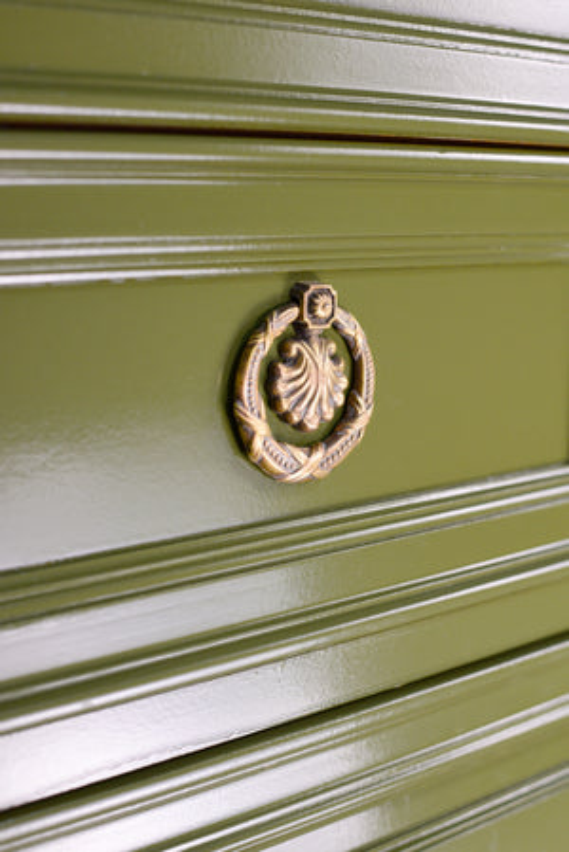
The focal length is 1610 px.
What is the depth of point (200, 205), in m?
0.52
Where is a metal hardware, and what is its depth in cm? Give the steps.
Position in the image: (304, 386)
Endpoints: (289, 481), (319, 283)
Size in the image = √((319 − 289)² + (481 − 283)²) = 200 px
True size ≈ 6.9 cm
Depth = focal length × true size / size in the image = 1610 × 6.9 / 200 = 55.5 cm
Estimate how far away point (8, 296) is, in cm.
49.0
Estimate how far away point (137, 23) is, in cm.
49.8
